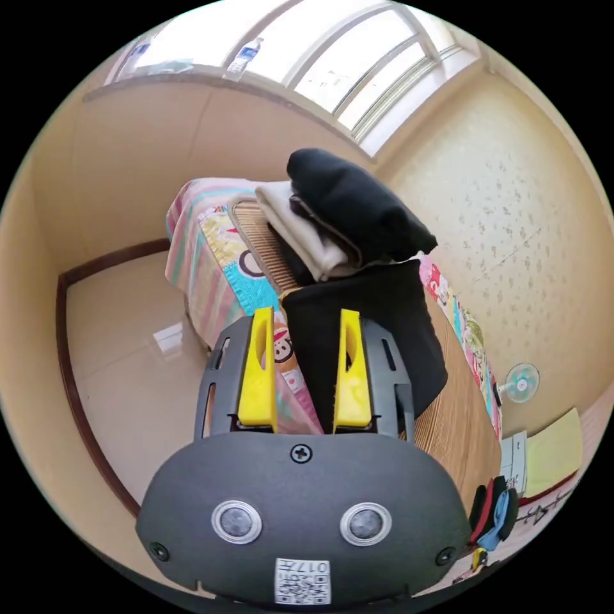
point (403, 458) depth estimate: 4.3 cm.
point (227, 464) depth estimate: 4.1 cm.
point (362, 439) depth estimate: 5.0 cm.
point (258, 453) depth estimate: 4.5 cm.
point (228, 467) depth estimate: 4.0 cm.
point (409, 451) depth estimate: 4.5 cm.
